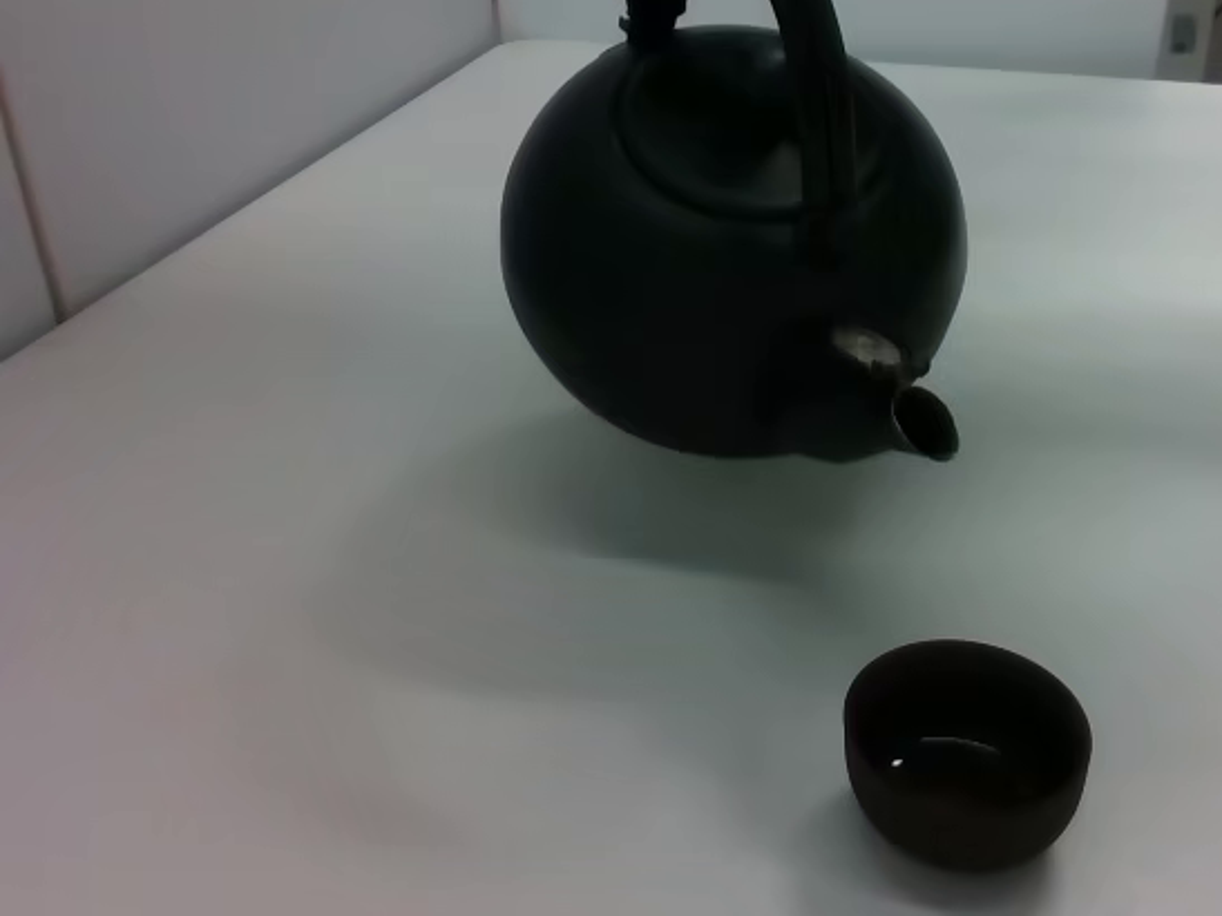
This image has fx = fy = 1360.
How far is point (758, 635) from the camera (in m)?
0.359
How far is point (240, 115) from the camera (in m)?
0.617
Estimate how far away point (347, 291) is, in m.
0.547
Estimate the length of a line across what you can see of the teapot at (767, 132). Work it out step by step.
Actual span ≈ 11.0 cm
Edges: (551, 99), (951, 161)
Span in pixels = √((951 - 551)² + (161 - 99)²) = 405 px
